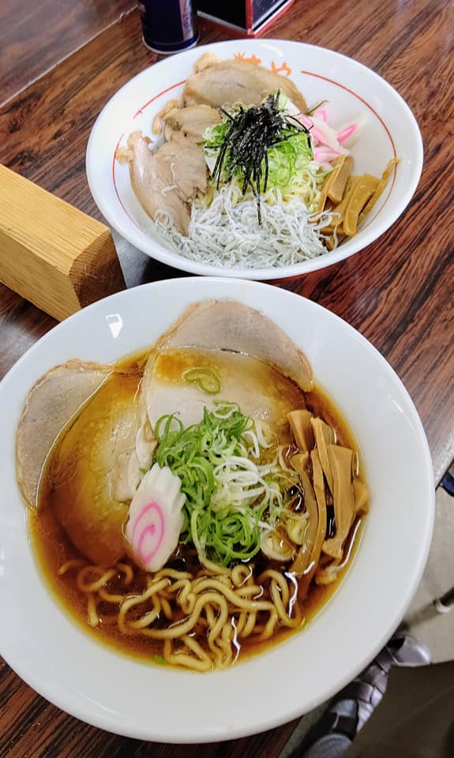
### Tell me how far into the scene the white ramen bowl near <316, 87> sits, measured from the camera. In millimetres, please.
581

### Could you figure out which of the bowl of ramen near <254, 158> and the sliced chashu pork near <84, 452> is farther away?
bowl of ramen

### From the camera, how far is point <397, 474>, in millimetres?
405

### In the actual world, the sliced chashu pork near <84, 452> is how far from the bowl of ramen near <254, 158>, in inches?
8.3

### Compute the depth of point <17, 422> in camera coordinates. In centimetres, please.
42.6

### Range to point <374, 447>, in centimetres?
42.2

